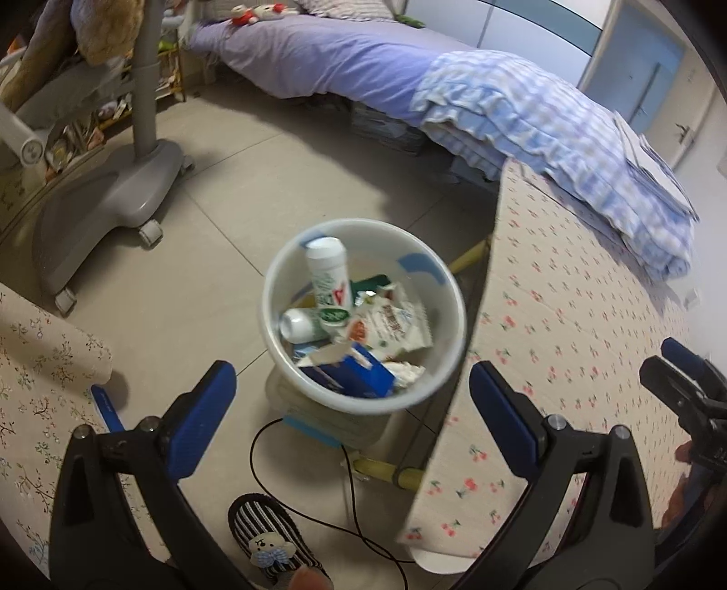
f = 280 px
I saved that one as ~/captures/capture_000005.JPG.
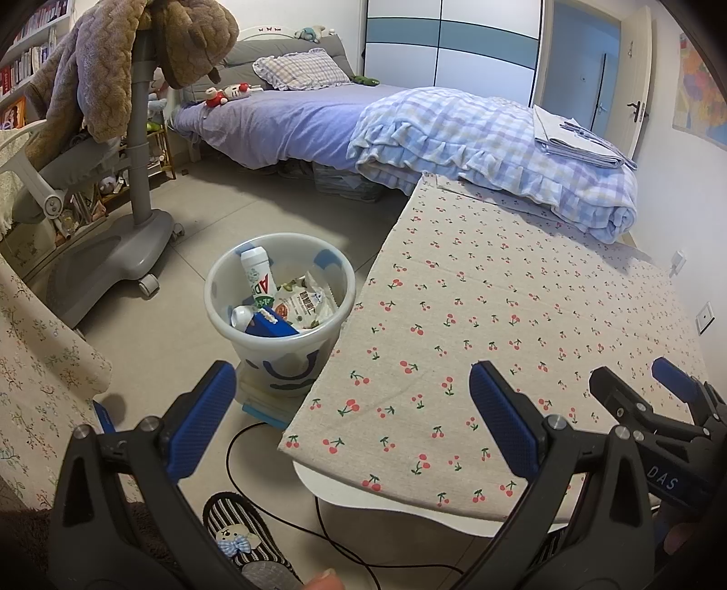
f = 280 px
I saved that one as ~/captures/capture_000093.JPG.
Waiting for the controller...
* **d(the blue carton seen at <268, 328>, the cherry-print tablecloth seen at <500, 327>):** 25.7 cm.
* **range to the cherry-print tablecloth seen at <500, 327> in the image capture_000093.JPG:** 28.0 cm.
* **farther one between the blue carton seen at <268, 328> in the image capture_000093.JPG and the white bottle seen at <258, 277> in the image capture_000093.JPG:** The white bottle.
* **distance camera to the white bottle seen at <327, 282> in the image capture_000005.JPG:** 26.1 cm.
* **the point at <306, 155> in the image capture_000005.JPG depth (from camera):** 81.6 cm.
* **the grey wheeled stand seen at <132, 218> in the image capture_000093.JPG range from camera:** 78.5 cm.
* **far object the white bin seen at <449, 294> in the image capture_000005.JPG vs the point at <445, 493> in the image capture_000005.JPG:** The white bin seen at <449, 294> in the image capture_000005.JPG.
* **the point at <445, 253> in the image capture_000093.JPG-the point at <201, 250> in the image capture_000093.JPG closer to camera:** The point at <445, 253> in the image capture_000093.JPG.
